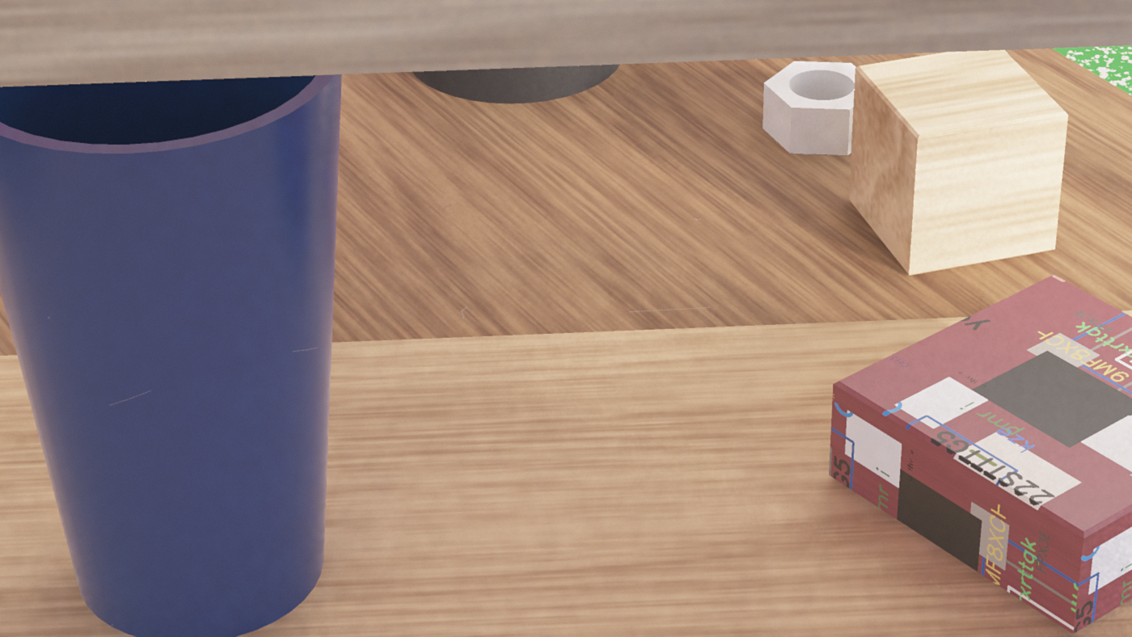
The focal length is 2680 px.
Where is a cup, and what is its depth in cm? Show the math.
Position in the image: (178, 335)
Edges: (18, 355), (331, 355)
Apparent size = 331 - 18 = 313 px
Actual size ~ 5.6 cm
Depth = focal length * actual size / apparent size = 2680 * 5.6 / 313 = 47.9 cm
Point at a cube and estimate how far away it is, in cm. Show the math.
Position in the image: (956, 158)
Edges: (850, 166), (1063, 158)
Apparent size = sqrt((1063 - 850)**2 + (166 - 158)**2) = 213 px
Actual size ~ 5.4 cm
Depth = focal length * actual size / apparent size = 2680 * 5.4 / 213 = 67.9 cm
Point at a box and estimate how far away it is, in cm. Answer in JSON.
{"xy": [1007, 446], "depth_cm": 51.0}
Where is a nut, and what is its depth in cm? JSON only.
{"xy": [811, 107], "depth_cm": 68.0}
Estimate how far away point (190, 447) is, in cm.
47.2
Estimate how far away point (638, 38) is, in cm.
26.1
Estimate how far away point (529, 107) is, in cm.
71.1
